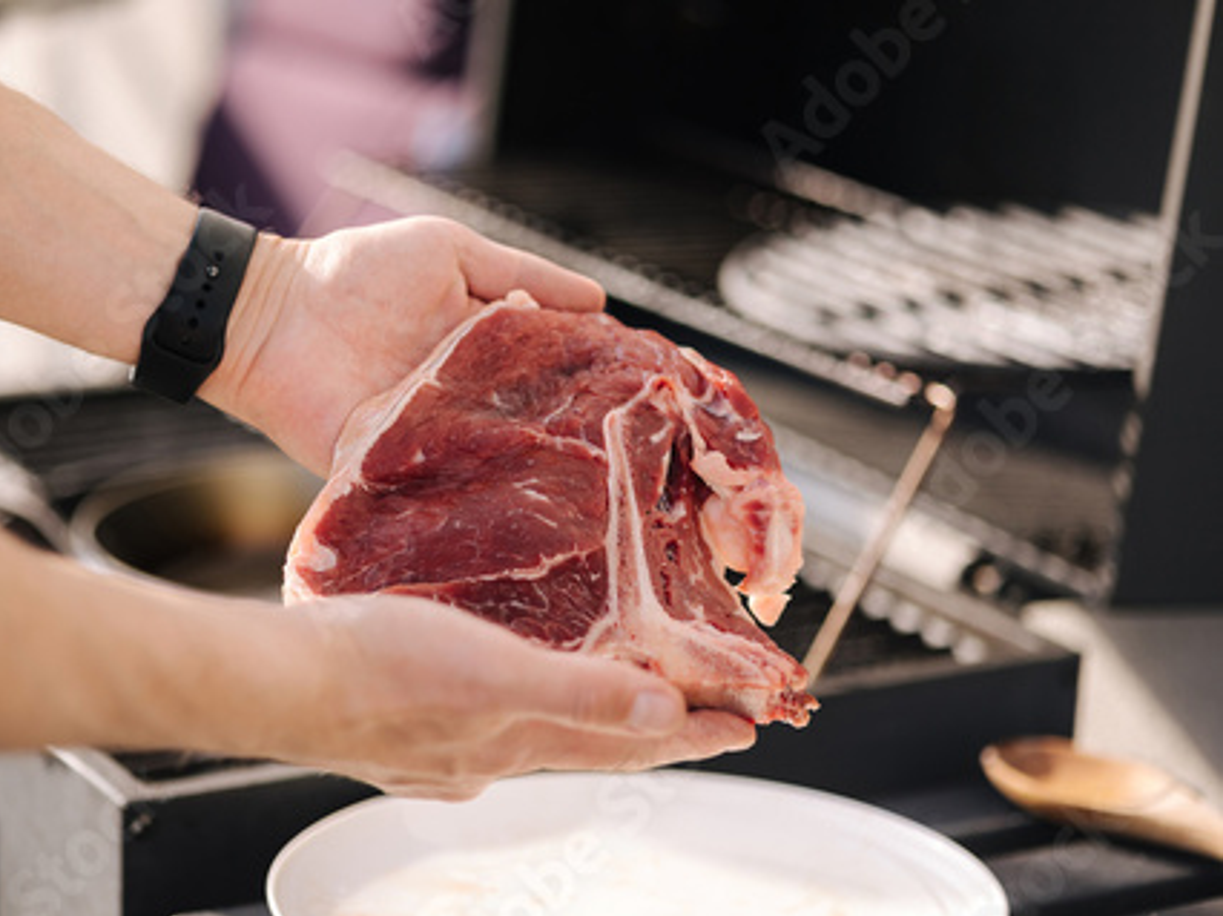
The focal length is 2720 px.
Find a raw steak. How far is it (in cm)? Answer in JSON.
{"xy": [572, 503], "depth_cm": 102.9}
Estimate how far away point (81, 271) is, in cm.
111.2
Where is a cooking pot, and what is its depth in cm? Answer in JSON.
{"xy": [199, 524], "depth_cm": 140.5}
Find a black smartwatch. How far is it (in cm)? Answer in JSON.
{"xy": [196, 308], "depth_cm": 112.1}
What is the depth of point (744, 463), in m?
1.048
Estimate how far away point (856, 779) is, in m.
1.178
